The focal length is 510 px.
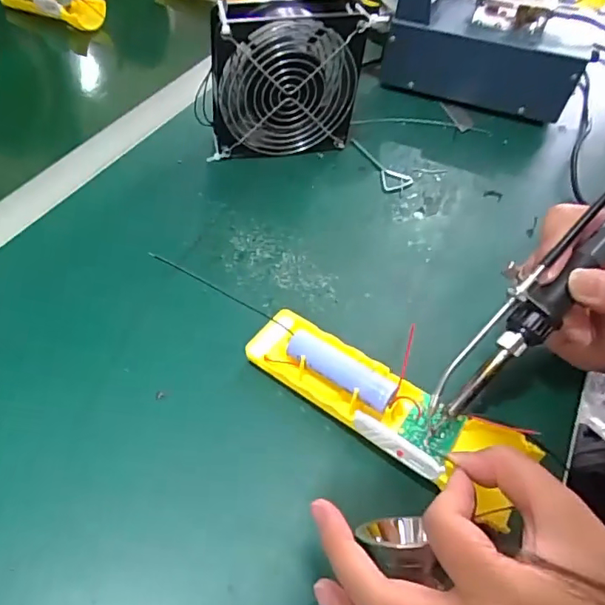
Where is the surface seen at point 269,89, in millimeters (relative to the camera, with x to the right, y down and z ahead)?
(-28, -174, 408)

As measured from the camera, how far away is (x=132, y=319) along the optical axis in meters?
0.332

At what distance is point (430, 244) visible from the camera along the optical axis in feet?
1.346

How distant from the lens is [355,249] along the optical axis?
40.3 centimetres

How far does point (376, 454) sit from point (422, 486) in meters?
0.028

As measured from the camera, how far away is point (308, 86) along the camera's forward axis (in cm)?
41.3

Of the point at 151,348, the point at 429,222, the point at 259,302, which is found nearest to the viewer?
the point at 151,348

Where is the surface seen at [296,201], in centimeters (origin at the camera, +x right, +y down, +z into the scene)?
(-0.7, -8.6, 42.7)

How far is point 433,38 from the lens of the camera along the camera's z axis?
1.622 ft

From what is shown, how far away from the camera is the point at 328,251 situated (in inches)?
15.67

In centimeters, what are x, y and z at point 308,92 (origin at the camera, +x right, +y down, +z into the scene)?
(0.3, -17.5, 41.8)

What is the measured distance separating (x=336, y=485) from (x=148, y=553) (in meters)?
0.106

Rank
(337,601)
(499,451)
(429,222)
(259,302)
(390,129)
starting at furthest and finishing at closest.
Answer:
1. (390,129)
2. (429,222)
3. (259,302)
4. (499,451)
5. (337,601)

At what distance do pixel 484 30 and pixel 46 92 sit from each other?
975mm

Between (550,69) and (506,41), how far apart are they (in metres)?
0.047

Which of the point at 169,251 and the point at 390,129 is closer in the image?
the point at 169,251

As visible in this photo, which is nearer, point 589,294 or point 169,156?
point 589,294

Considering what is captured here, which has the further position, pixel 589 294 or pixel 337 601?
pixel 589 294

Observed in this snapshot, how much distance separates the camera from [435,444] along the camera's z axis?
0.919ft

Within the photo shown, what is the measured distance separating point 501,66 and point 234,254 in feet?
1.055

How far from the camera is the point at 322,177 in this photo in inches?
17.77

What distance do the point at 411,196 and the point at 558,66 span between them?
0.185 metres

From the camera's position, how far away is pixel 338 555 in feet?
0.747
